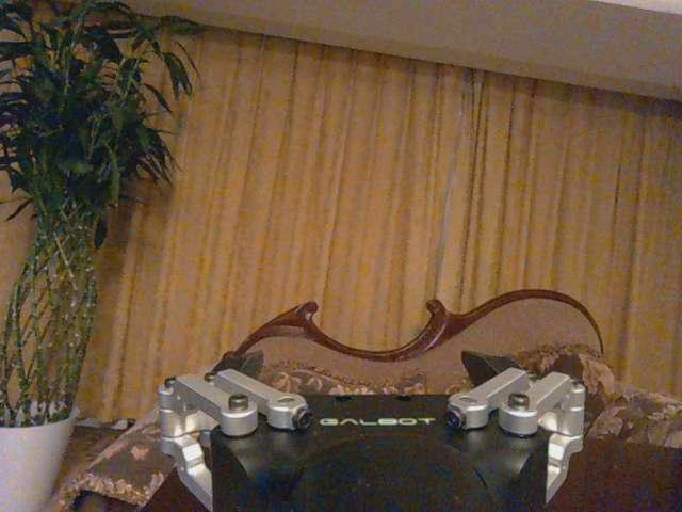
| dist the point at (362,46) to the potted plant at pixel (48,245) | 1.85 m. |
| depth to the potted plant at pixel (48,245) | 1.62 m. |
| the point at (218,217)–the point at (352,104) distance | 1.00 m. |
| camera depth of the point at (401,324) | 2.40 m. |
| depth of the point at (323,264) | 2.38 m. |
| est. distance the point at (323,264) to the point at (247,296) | 0.46 m. |
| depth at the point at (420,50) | 2.32 m. |
